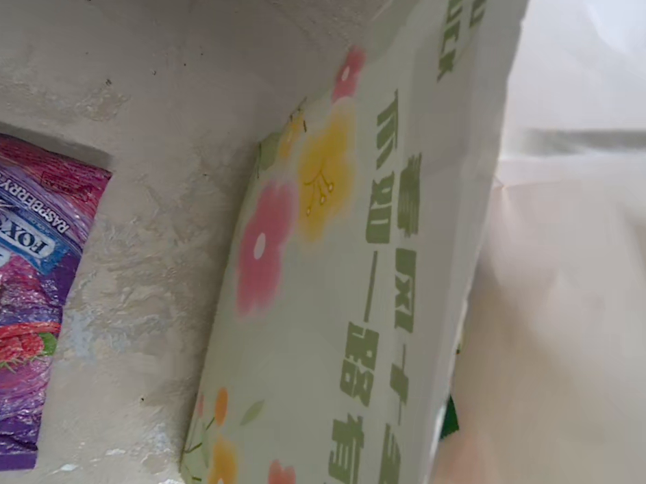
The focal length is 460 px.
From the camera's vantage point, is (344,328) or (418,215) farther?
(344,328)

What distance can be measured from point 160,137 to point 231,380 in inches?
5.97

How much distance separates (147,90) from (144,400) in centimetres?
17.1

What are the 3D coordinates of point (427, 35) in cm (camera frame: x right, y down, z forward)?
(2.8, -4.9, 12.1)

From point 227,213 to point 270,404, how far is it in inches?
6.79

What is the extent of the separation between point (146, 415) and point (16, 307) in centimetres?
8.9

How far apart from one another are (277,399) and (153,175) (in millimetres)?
184

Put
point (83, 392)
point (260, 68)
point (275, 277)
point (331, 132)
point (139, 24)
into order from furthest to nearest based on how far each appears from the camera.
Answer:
1. point (260, 68)
2. point (139, 24)
3. point (83, 392)
4. point (275, 277)
5. point (331, 132)

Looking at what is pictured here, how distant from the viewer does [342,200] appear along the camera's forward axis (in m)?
0.151

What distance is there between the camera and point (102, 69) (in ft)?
0.960

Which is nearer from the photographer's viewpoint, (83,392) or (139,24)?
(83,392)

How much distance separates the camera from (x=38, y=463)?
266 mm

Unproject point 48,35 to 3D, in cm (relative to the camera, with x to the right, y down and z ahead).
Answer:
(-14.0, -9.9, 28.3)

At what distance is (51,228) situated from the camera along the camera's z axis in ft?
0.840

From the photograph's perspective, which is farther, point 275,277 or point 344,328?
point 275,277

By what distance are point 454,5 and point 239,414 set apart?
0.164 m

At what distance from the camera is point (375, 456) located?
0.312 feet

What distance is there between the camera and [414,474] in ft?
0.263

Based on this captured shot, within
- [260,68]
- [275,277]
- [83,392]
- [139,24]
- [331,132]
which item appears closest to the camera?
[331,132]

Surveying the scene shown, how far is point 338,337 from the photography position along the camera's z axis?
0.128 m

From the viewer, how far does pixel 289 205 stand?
0.662 ft

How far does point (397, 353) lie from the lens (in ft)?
0.314

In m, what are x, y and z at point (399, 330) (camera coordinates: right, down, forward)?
(0.017, 0.018, 0.098)
